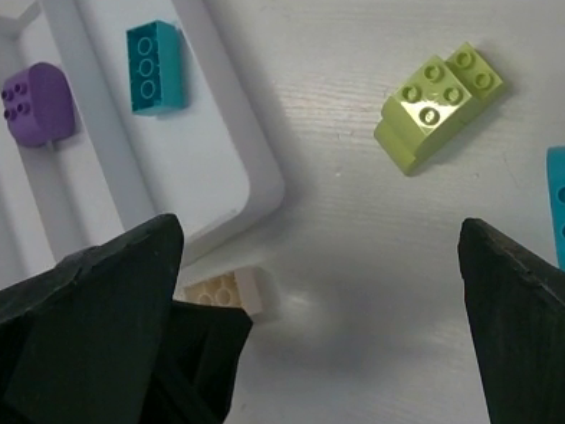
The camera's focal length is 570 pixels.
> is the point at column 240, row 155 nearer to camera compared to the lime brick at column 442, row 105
No.
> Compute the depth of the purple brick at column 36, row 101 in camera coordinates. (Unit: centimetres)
Roughly 45.1 centimetres from the viewpoint.
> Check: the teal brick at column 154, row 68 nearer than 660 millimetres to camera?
Yes.
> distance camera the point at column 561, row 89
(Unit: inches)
11.3 inches or so.
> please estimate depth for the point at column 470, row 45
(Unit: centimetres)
The point at column 470, row 45 sits about 31.1 centimetres away.
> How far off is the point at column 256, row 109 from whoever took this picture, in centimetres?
39.0 centimetres or so.
